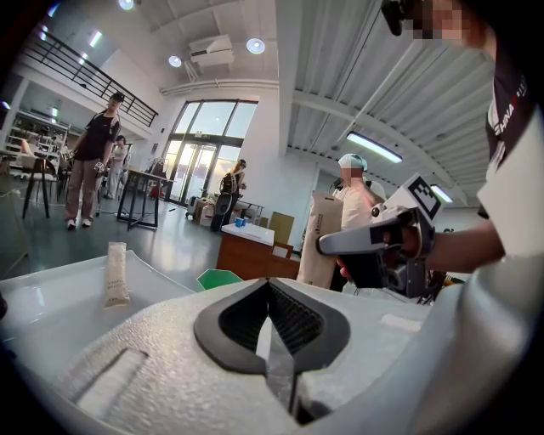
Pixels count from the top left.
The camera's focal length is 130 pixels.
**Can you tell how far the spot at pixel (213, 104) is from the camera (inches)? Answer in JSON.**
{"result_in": 152.3}

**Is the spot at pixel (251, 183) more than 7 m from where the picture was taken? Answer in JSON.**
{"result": false}

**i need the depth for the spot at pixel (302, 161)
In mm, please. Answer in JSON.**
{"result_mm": 3424}

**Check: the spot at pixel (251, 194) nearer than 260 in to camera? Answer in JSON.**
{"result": true}

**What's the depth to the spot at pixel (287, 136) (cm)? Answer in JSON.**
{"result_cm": 250.3}

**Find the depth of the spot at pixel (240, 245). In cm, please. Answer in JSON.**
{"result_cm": 94.9}

